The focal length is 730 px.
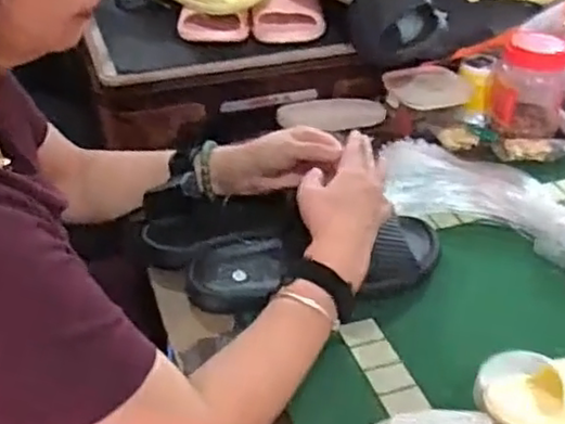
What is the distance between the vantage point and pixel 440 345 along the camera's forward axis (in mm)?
795

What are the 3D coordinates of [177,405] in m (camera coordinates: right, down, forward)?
(-0.076, 0.140, 0.524)

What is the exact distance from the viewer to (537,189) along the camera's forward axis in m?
0.86

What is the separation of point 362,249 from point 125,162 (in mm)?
335

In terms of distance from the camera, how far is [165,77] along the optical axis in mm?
973

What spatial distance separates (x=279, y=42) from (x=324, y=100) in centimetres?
10.3

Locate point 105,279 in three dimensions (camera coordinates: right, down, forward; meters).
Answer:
(-0.251, 0.095, 1.022)

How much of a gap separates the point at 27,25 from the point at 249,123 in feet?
1.65

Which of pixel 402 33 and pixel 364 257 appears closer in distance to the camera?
pixel 364 257

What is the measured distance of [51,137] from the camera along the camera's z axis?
2.575 feet

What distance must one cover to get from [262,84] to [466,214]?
0.34m

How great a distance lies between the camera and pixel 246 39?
3.334 feet

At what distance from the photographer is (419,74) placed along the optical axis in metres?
1.01

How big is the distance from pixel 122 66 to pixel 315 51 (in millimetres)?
268

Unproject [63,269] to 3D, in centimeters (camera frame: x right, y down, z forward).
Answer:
(-16.0, 4.2, 52.4)

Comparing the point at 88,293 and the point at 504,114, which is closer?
the point at 88,293

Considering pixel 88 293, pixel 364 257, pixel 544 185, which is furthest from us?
pixel 544 185

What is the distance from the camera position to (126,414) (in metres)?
0.52

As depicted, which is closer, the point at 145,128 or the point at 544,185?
the point at 544,185

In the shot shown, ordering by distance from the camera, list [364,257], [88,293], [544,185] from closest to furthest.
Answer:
[88,293], [364,257], [544,185]

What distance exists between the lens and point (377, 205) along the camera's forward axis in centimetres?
70.0

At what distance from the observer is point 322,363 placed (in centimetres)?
68.7

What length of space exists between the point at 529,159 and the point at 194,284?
46.6cm
